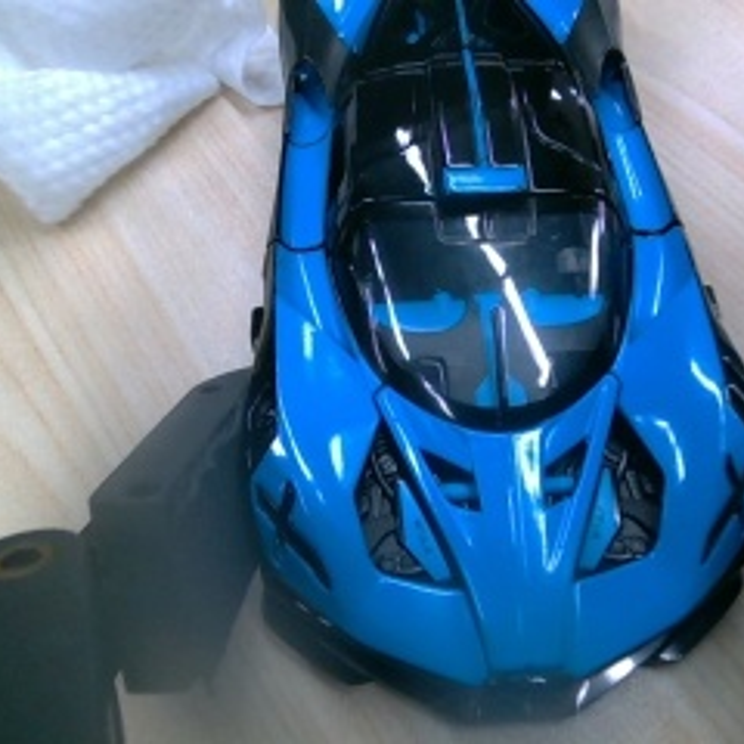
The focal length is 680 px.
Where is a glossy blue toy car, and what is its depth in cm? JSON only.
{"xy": [506, 466], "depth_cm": 8.1}
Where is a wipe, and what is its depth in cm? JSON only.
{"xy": [57, 85], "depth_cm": 13.5}
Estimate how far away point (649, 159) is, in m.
0.093
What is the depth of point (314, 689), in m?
0.092
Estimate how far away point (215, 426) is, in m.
0.076
